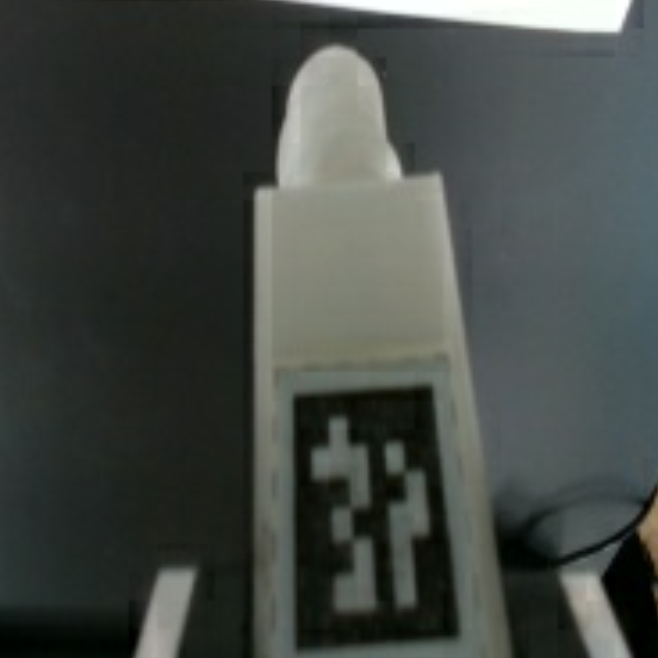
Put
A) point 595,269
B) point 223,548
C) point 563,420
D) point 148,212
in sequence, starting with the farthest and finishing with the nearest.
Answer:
point 223,548, point 563,420, point 595,269, point 148,212

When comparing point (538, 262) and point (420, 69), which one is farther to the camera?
point (538, 262)

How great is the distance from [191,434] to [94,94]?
0.132 meters

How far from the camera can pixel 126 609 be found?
16.09 inches

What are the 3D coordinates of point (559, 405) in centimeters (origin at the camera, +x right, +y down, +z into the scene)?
(13.3, 2.5, 32.6)

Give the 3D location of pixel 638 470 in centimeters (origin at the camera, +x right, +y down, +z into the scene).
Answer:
(19.8, 5.1, 36.2)

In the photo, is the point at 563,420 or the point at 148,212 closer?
the point at 148,212

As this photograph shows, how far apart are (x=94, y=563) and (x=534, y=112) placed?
31.2 cm

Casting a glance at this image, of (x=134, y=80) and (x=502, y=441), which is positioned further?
(x=502, y=441)

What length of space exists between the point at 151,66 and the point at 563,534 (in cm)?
32.2

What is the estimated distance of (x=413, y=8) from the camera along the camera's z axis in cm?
17.8

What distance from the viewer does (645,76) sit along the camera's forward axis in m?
0.229

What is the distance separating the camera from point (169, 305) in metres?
0.273

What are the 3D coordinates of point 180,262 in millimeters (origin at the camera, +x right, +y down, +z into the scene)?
(-68, -17, 261)

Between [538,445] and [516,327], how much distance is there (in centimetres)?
7.1

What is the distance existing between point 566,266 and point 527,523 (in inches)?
5.68

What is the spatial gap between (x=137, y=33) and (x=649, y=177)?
0.722 feet

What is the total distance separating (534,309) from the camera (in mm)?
288

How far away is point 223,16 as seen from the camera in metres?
0.207

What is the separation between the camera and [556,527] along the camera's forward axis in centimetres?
39.0

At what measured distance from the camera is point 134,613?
16.18 inches

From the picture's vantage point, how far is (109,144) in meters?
0.230

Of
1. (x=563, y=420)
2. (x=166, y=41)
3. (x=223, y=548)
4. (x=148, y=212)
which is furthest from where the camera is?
(x=223, y=548)
